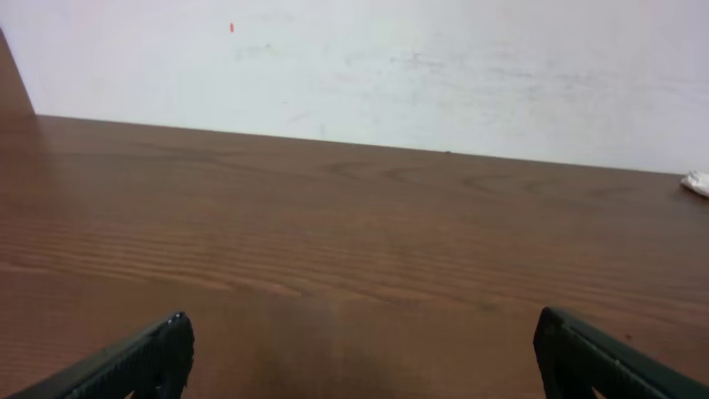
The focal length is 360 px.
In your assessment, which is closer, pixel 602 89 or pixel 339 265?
pixel 339 265

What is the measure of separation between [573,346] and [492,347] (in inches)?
9.42

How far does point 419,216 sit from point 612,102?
15.78 inches

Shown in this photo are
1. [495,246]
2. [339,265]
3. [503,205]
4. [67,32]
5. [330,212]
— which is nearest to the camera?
[339,265]

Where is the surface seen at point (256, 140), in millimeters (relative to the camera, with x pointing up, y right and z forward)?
(101, -171, 604)

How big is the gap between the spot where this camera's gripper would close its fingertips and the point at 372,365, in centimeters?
19.7

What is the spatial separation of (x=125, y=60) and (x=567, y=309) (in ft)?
2.301

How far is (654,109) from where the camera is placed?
1.901 feet

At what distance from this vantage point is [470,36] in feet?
1.755

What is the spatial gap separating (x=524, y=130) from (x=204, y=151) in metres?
0.525

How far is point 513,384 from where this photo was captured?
266 millimetres

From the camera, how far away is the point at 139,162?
1.663ft

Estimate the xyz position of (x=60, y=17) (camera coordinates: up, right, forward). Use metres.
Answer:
(0.280, -0.456, 0.545)

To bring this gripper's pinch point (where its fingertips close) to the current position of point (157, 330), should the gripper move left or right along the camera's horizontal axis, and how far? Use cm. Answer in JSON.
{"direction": "left", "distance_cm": 4.4}

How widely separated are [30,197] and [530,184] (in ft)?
2.166

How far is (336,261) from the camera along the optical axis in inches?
14.41

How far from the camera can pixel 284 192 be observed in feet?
1.549

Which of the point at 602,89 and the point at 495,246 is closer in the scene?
the point at 495,246

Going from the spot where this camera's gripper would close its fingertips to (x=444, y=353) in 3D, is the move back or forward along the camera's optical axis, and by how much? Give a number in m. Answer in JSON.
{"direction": "forward", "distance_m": 0.189}

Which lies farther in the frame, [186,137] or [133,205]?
[186,137]

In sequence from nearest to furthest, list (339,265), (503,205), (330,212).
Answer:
(339,265)
(330,212)
(503,205)

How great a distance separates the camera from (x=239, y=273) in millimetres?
339

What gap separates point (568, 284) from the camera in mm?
364

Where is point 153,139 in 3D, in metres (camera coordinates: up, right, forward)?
(0.098, -0.329, 0.575)

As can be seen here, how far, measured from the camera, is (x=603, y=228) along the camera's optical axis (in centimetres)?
46.1

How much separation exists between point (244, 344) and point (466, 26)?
1.675 ft

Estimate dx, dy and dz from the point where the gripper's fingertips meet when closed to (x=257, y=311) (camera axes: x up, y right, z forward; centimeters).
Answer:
(-6.1, -8.4, 20.8)
